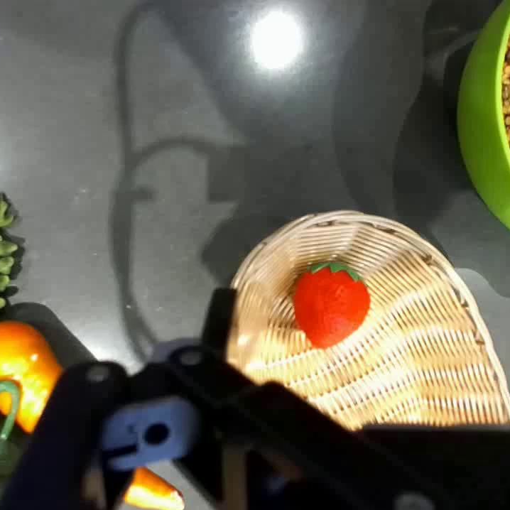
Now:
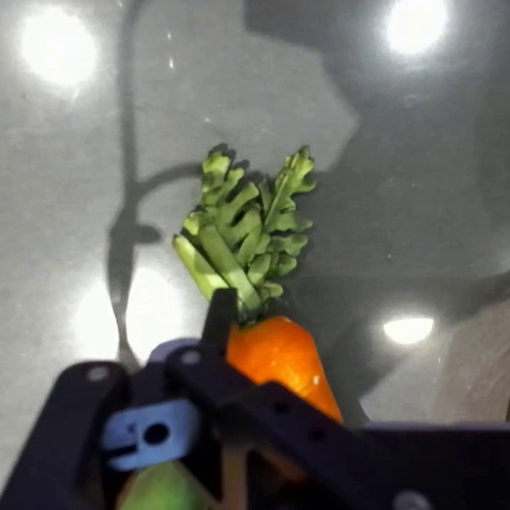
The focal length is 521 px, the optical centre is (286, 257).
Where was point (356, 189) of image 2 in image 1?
[52, 212]
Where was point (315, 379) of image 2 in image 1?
[33, 356]
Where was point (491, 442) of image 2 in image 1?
on the gripper
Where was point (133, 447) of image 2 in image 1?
on the gripper
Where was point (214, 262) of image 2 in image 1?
out of view
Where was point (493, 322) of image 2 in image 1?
[195, 281]
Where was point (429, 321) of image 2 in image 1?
[144, 293]
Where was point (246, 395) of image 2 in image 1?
on the gripper
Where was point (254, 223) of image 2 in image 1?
out of view
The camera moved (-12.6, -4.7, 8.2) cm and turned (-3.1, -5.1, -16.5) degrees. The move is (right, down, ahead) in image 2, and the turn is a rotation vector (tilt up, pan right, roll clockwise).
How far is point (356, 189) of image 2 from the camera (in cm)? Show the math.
In image 1: (52, 212)
Lens distortion: small
With the camera's turn undone = (52, 212) rotated by (3.1, 5.1, 16.5) degrees = (129, 129)
Shift in x = 129 - 356 = -227 px
Pixels from centre = 129 - 286 = -157 px
Depth = (focal length * move right - pixels from centre * move ahead) / shift = (521 * (-12.6) - (-157) * 8.2) / (-227) = (-6564.6 - (-1287.4)) / (-227) = -5277.2 / (-227) = 23.2 cm
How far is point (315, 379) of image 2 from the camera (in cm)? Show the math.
In image 1: (33, 356)
Lens distortion: small
With the camera's turn undone = (33, 356) rotated by (3.1, 5.1, 16.5) degrees = (76, 258)
Shift in x = 76 - 315 = -239 px
Pixels from centre = 76 - 286 = -210 px
Depth = (focal length * move right - pixels from centre * move ahead) / shift = (521 * (-12.6) - (-210) * 8.2) / (-239) = (-6564.6 - (-1722)) / (-239) = -4842.6 / (-239) = 20.3 cm
